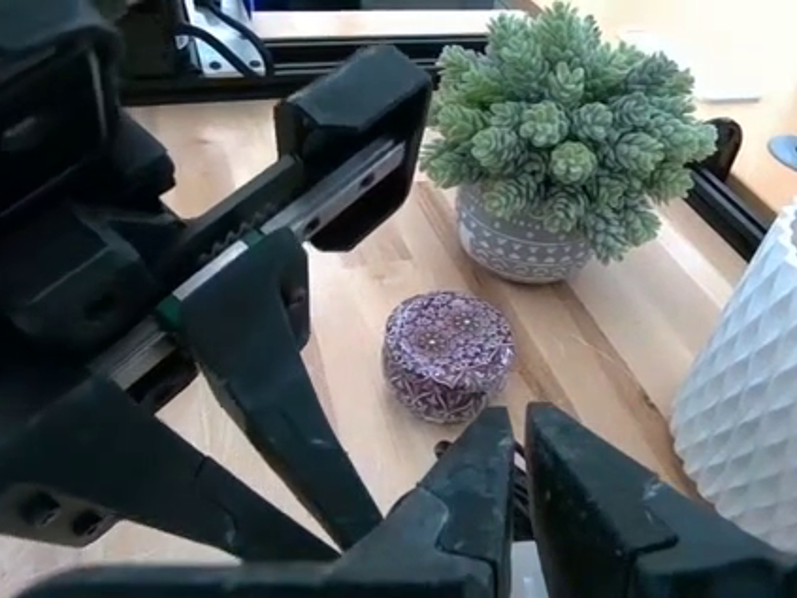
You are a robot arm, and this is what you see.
With respect to the gripper tips, the lateral displacement of the small purple tin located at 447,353 is 1.9 cm left.
The gripper's remaining advance to be level with the small purple tin is 15.7 cm.
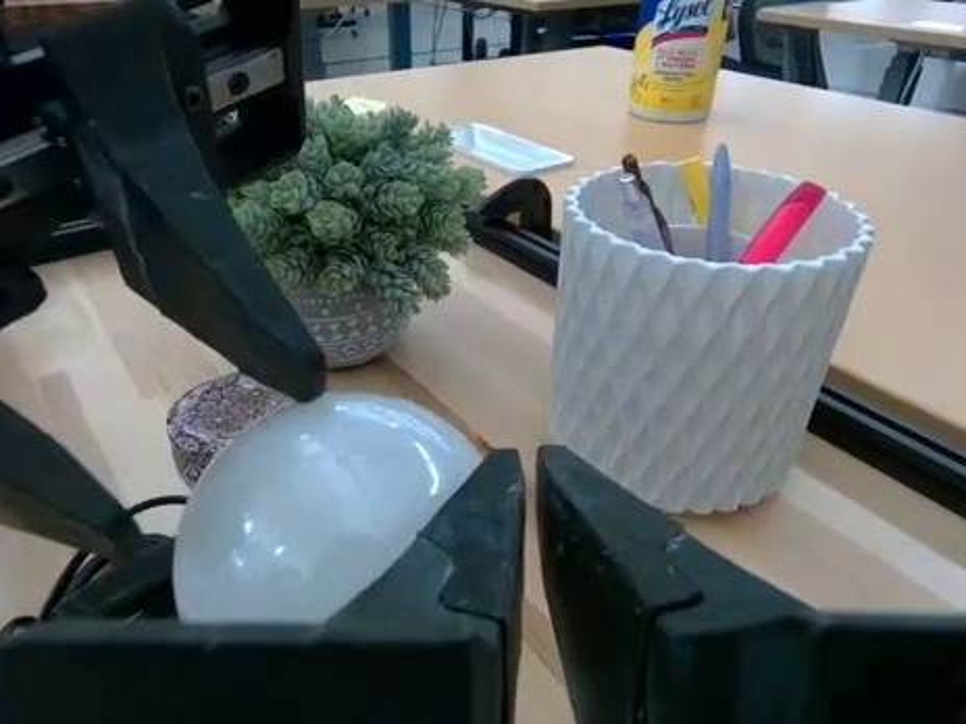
With respect to the gripper tips, the lateral displacement of the potted plant is 6.6 cm left.
The gripper's remaining advance to be level with the white pen cup is 12.8 cm.
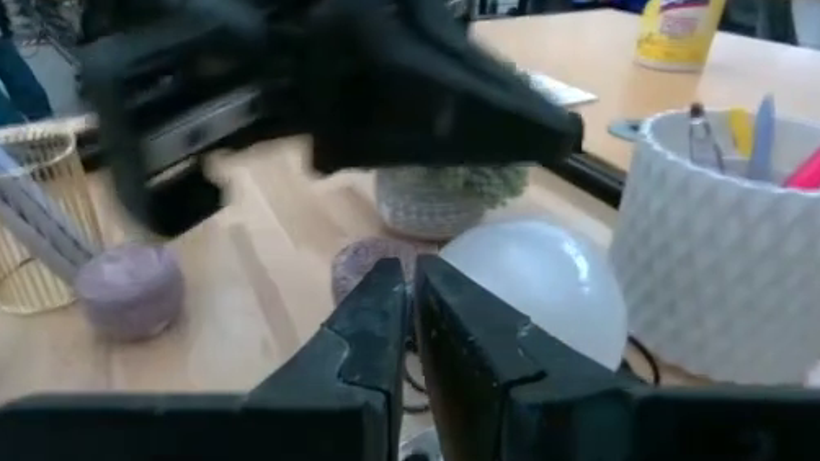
With respect to the gripper tips, the lateral displacement of the white pen cup located at 752,255 is 16.5 cm right.
The gripper's remaining advance to be level with the white pen cup located at 752,255 is 12.3 cm.
